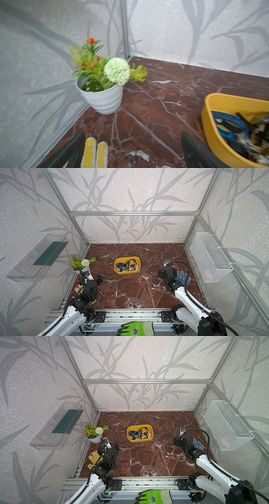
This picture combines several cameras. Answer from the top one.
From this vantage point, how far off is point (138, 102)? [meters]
0.343 m
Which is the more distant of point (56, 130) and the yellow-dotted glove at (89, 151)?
point (56, 130)
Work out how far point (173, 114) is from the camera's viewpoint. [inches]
11.9 in
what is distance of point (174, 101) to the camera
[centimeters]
34.0 cm
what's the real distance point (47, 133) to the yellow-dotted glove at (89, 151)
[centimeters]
18.4 cm
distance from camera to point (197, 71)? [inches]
18.4 in
